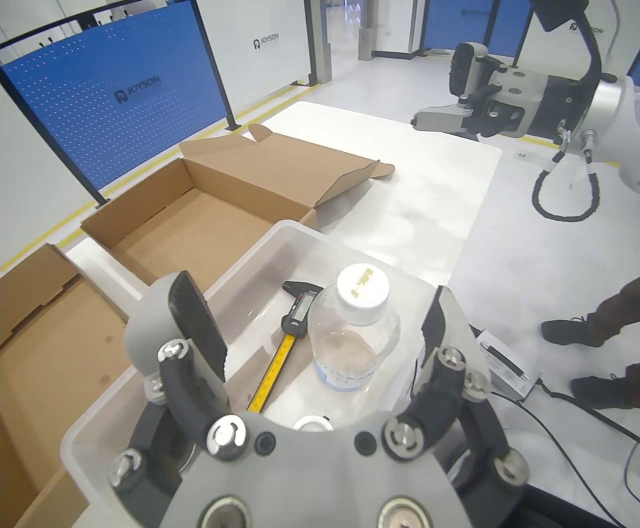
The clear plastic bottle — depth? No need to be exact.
142 millimetres

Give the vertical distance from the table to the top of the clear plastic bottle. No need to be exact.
185 millimetres

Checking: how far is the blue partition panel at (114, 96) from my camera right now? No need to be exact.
1658 millimetres

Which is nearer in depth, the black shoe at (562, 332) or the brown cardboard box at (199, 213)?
the brown cardboard box

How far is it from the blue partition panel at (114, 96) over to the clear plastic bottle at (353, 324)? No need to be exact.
2557 millimetres

